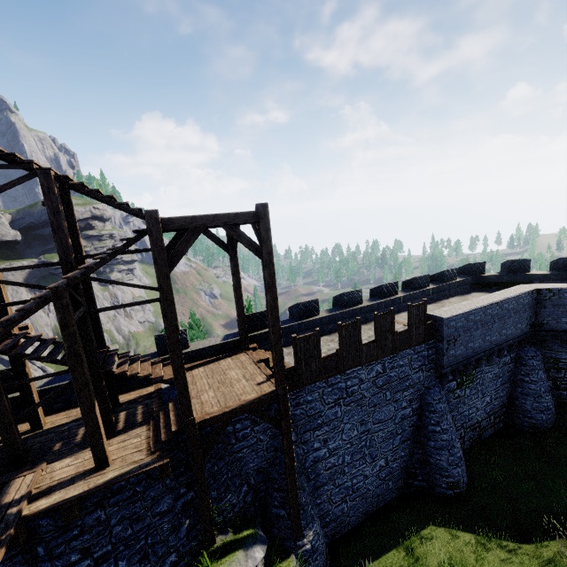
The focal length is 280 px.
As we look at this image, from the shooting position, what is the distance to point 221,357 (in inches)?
484

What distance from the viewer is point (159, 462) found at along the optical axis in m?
7.73

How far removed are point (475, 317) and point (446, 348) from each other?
7.88ft

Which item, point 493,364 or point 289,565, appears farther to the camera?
point 493,364

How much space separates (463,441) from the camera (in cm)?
1661

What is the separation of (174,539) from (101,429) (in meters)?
4.15

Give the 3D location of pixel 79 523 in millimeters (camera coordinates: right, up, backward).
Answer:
(-5211, -6115, -7234)

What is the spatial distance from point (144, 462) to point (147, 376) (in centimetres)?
252

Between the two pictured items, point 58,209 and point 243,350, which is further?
point 243,350

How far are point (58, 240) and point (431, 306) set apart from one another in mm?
19270

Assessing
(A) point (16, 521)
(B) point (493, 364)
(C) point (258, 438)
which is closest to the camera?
(A) point (16, 521)

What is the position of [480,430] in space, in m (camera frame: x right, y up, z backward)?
(11.96, -8.90, -17.20)

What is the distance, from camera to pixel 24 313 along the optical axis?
6.57 metres

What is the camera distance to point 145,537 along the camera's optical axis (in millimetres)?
8070

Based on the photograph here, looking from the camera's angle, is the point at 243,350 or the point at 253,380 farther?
the point at 243,350

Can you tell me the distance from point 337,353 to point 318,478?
18.4ft

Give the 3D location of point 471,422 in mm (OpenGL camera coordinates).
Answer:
(11061, -8146, -16656)

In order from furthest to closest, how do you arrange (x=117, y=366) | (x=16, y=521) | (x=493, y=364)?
(x=493, y=364) > (x=117, y=366) > (x=16, y=521)

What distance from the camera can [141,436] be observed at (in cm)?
890

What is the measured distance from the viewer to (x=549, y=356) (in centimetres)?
1767

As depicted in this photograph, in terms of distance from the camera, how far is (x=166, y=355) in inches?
483

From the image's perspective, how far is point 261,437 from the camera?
10.7 meters

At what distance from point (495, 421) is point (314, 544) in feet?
45.9
